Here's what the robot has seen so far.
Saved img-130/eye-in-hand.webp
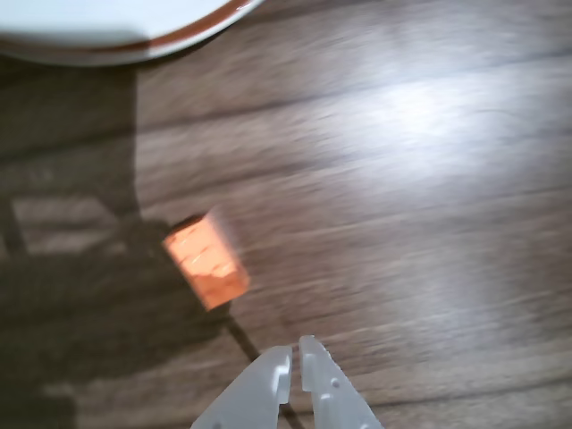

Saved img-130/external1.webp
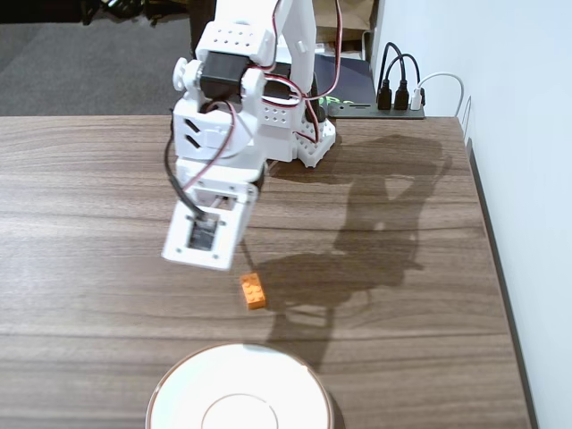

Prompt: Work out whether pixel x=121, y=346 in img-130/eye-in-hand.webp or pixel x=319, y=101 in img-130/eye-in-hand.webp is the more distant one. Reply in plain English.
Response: Of pixel x=121, y=346 in img-130/eye-in-hand.webp and pixel x=319, y=101 in img-130/eye-in-hand.webp, the one with the larger depth is pixel x=121, y=346 in img-130/eye-in-hand.webp.

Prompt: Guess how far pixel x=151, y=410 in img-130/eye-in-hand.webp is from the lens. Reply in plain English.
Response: The depth at pixel x=151, y=410 in img-130/eye-in-hand.webp is 149 mm.

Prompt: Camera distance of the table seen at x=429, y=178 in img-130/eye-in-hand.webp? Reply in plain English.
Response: Along the camera's viewing axis, the table seen at x=429, y=178 in img-130/eye-in-hand.webp is 124 mm out.

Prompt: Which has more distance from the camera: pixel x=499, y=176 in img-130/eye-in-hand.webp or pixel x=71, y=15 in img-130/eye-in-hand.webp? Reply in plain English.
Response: Checking pixel x=71, y=15 in img-130/eye-in-hand.webp against pixel x=499, y=176 in img-130/eye-in-hand.webp, the farther from the camera turns out to be pixel x=499, y=176 in img-130/eye-in-hand.webp.

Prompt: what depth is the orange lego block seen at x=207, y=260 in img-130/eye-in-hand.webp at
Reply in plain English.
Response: The range from the camera to the orange lego block seen at x=207, y=260 in img-130/eye-in-hand.webp is 120 mm.

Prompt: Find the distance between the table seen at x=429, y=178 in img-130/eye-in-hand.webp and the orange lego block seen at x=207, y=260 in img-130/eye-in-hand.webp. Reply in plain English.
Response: From the table seen at x=429, y=178 in img-130/eye-in-hand.webp to the orange lego block seen at x=207, y=260 in img-130/eye-in-hand.webp it is 94 mm.

